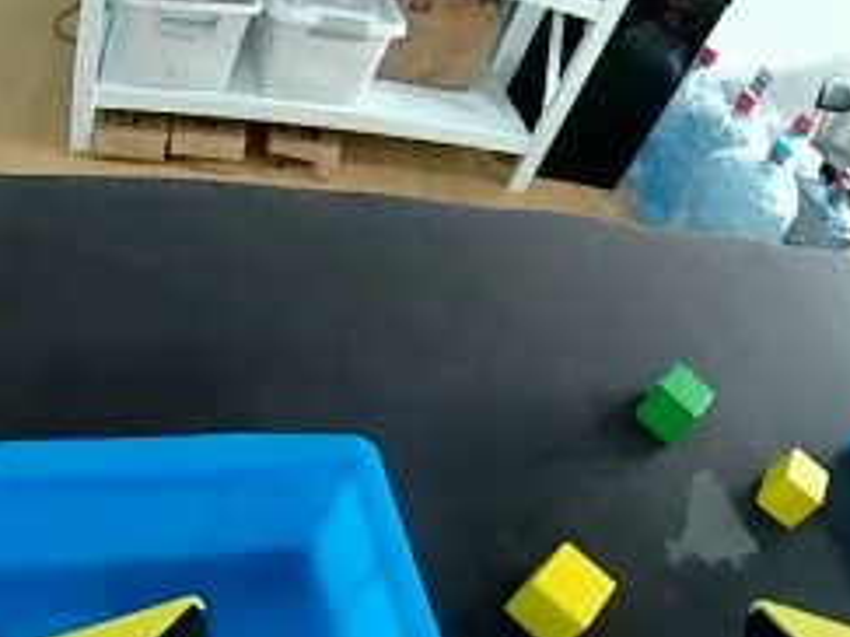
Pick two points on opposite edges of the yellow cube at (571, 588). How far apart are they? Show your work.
Physical span ≈ 3.9 cm
Endpoints: (531, 631), (594, 564)
Span in pixels = sqrt((594 - 531)^2 + (631 - 564)^2) = 92 px
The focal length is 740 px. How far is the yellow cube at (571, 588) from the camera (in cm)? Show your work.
Depth = focal length * physical span / span in pixels = 740 * 3.9 / 92 = 31.4 cm
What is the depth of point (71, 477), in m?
0.204
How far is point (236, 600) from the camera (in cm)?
26.2
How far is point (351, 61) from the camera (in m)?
1.457
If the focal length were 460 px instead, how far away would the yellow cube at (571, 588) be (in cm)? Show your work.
Depth = focal length * physical span / span in pixels = 460 * 3.9 / 92 = 19.5 cm
